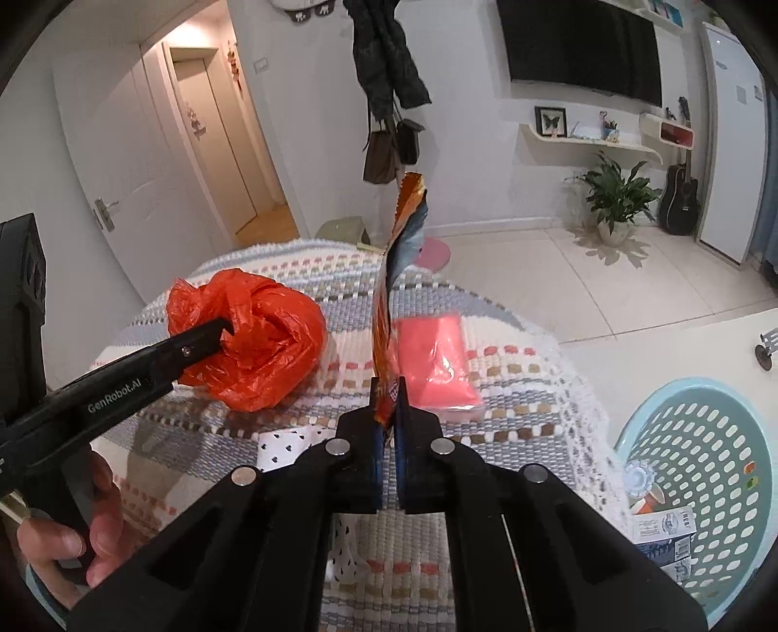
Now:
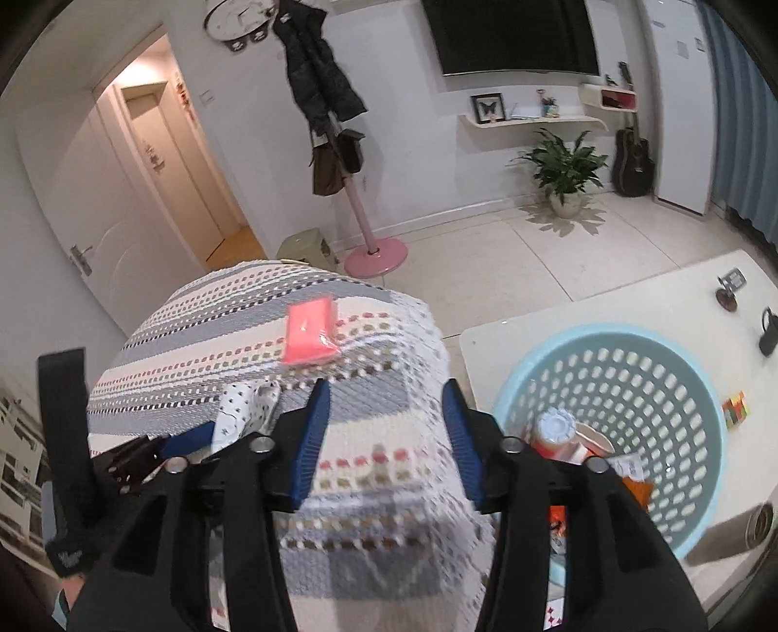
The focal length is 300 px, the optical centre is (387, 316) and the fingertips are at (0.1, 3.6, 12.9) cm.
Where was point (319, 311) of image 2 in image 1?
[447, 333]
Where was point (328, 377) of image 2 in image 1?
[460, 437]
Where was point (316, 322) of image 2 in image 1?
[443, 348]
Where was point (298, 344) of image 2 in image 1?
[418, 379]
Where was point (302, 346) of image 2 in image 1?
[424, 384]
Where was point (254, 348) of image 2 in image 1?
[328, 368]
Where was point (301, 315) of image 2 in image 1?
[421, 335]
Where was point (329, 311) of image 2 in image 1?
[460, 335]
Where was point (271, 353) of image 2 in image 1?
[358, 382]
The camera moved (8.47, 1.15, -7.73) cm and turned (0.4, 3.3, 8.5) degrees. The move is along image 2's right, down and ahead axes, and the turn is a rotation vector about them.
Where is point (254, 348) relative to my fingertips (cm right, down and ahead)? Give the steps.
Same point in image 1: (328, 368)
Lens distortion: too large to triangulate
Depth: about 27.1 cm
Right of the camera: about -13.0 cm
Down from the camera: about 3.2 cm
From the fingertips = (right, down, depth) - fingertips = (-13.0, 3.2, 27.1) - (0.1, 3.6, 12.9) = (-13.1, -0.4, 14.2) cm
Between the fingers? no
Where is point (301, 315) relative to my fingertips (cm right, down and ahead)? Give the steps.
Same point in image 1: (421, 335)
Lens distortion: small
Without the rotation = (421, 335) rotated by (-0.4, -3.3, -8.5) degrees = (406, 333)
Disparity in x = 406 - 301 = 105 px
Pixels from centre = 406 - 387 = 19 px
Depth = (focal length * move right - pixels from centre * move ahead) / disparity = (300 * 8.47 - 19 * (-7.73)) / 105 = (2541 - (-146.87)) / 105 = 2687.87 / 105 = 25.6 cm
Right of the camera: about -7.6 cm
Down from the camera: about 0.0 cm
From the fingertips = (right, down, depth) - fingertips = (-7.6, 0.0, 25.6) - (0.1, 3.6, 12.9) = (-7.7, -3.6, 12.7) cm
Between the fingers? no
